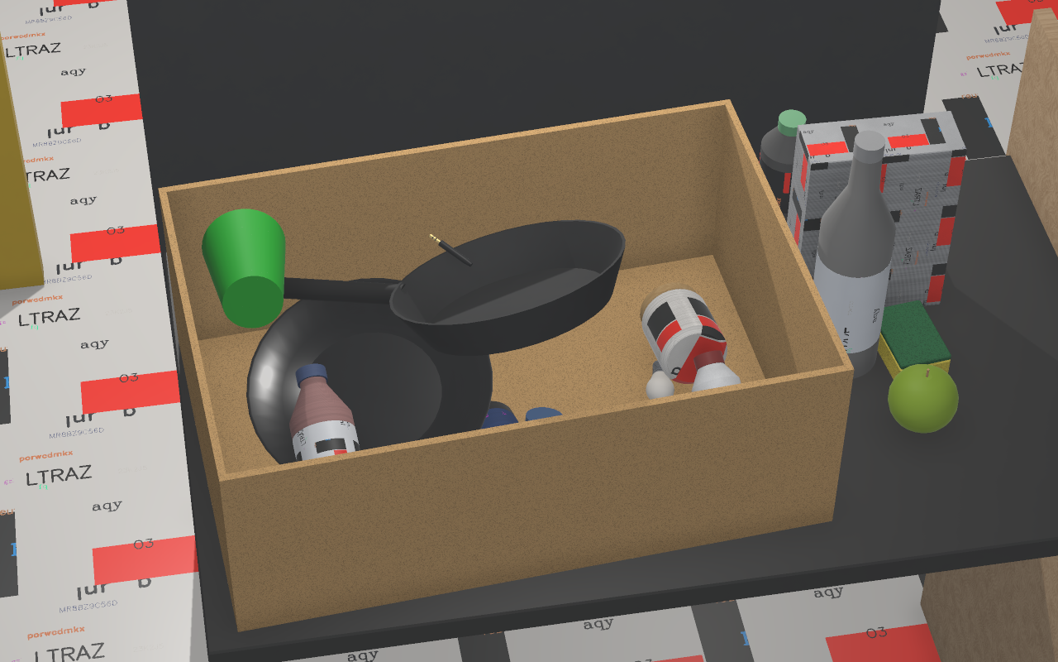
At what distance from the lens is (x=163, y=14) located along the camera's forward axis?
9.681ft

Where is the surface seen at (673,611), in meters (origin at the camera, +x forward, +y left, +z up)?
(3.496, -0.201, -0.390)

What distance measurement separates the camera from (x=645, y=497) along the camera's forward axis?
2409 millimetres

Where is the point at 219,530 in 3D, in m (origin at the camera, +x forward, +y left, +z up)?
(2.436, 0.301, -0.194)

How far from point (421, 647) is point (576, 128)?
1.093m

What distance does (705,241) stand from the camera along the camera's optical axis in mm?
2751

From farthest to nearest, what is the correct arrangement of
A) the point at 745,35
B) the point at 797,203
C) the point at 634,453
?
the point at 745,35 → the point at 797,203 → the point at 634,453

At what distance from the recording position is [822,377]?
2347 mm

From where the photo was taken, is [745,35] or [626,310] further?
[745,35]

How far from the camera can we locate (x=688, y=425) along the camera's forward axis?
2349 mm

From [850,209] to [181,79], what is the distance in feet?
3.039

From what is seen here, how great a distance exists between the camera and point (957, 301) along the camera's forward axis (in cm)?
272.5

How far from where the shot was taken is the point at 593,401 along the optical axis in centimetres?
261.4

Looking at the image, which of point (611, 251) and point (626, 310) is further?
point (626, 310)

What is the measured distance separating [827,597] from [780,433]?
1173 mm

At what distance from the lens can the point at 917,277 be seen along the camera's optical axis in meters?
2.686

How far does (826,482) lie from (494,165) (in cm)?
47.8
